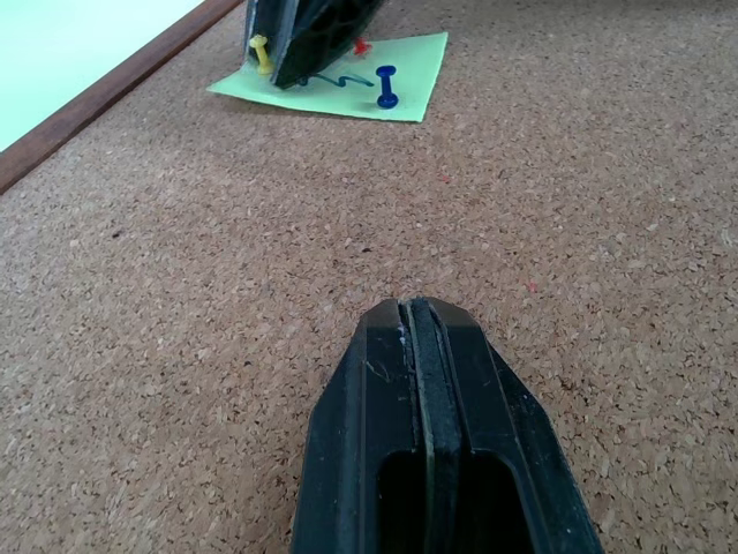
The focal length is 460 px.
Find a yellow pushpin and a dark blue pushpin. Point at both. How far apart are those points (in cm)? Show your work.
Yellow pushpin: pixel (262, 51), depth ~ 17.2 cm
Dark blue pushpin: pixel (386, 87), depth ~ 15.5 cm
Difference in the image plane ~ 5.1 cm
Depth difference = 17.2 - 15.5 = 1.7 cm
Straight-line distance = sqrt(difference in the image plane**2 + depth difference**2) = sqrt(5.1**2 + 1.7**2) = 5.4 cm
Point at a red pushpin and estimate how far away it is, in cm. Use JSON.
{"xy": [362, 49], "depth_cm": 18.1}
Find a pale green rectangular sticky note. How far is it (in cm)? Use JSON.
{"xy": [337, 80], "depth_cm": 17.2}
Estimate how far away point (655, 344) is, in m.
0.098
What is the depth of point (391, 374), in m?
0.070
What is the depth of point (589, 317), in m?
0.104
